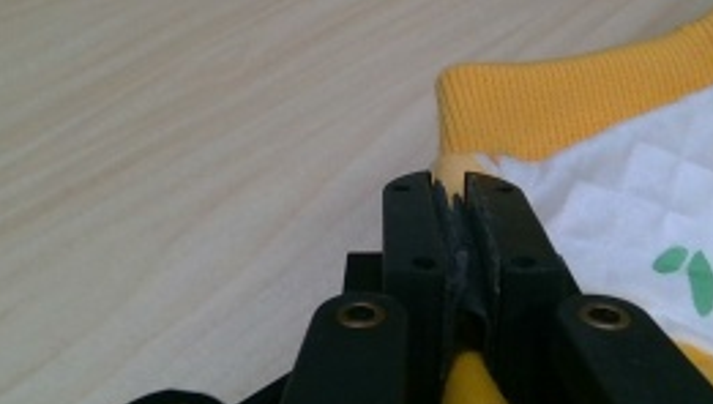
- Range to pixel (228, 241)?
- about 0.186 meters
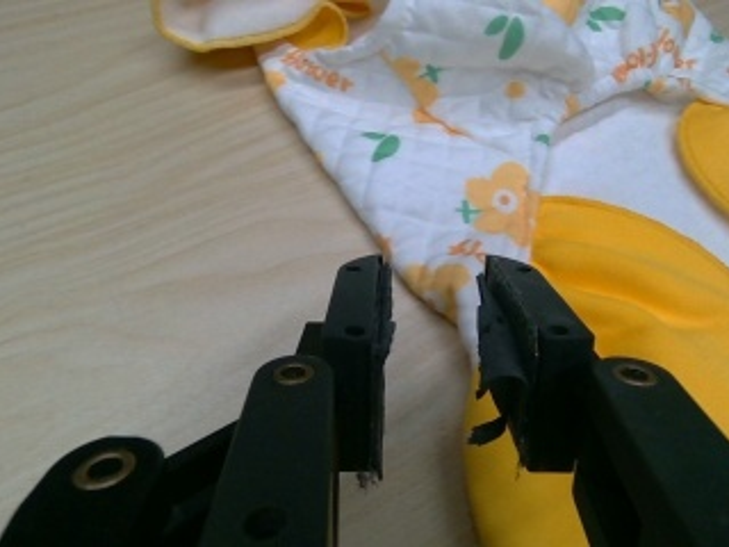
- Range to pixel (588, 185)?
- about 0.166 meters
